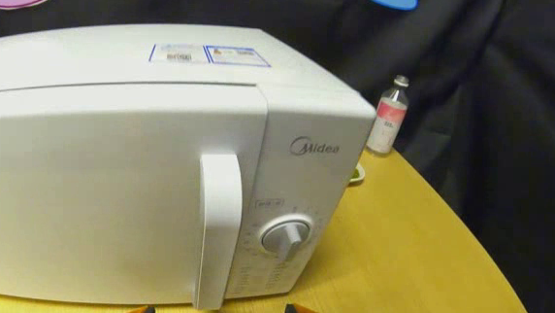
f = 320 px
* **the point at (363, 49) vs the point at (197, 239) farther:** point at (363, 49)
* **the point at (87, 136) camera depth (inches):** 5
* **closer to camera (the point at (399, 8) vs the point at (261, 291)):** point at (261, 291)
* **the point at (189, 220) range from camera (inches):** 7
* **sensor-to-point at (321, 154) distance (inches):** 7
